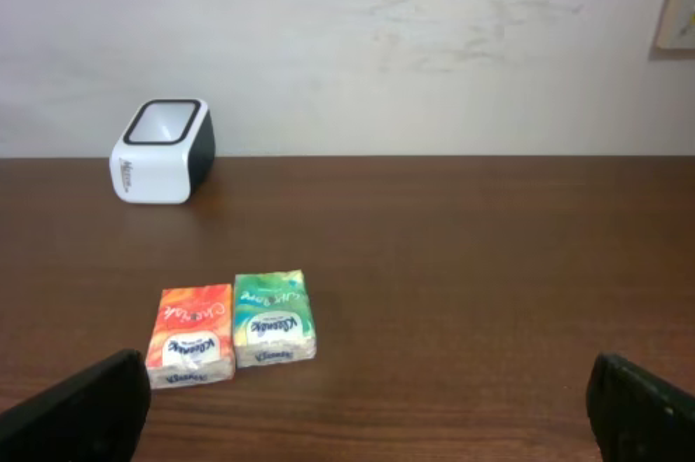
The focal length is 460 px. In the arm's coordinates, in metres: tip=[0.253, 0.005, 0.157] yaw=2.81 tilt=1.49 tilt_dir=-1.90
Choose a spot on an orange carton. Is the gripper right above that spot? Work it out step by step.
Orange carton: pixel (191, 359)
Where the gripper would land: below the picture
Offset right in the picture ≈ -0.115 m
Offset up in the picture ≈ 0.137 m
Picture right, in the arm's axes = (cos(yaw), sin(yaw)) = (cos(2.81), sin(2.81)) = (-0.946, 0.326)
Picture up, in the arm's axes = (-sin(yaw), cos(yaw)) = (-0.326, -0.946)
Move = offset right × picture right + offset up × picture up = -0.115 × (-0.946, 0.326) + 0.137 × (-0.326, -0.946) = (0.064, -0.167) m
Goal = tip + move = (0.253, 0.005) + (0.064, -0.167) = (0.317, -0.162) m
Distance to move = √(0.064² + (-0.167)²) = 0.179 m
Lined up (within 0.02 m)? 0.179 ≥ 0.02, so no
